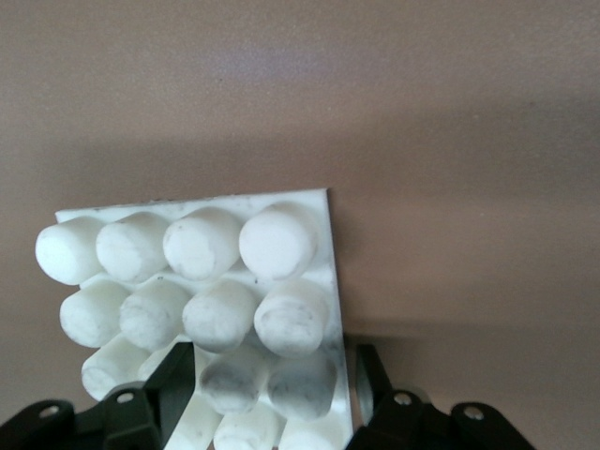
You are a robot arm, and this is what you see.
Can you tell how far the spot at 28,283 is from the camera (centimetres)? 19.3 cm.
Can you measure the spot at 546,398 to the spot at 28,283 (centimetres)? 25.3 cm.
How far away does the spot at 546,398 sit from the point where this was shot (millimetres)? 143 mm.
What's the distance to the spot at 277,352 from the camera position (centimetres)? 14.2 cm.
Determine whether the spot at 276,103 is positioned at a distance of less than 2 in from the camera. No.
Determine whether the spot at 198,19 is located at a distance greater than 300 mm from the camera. No.
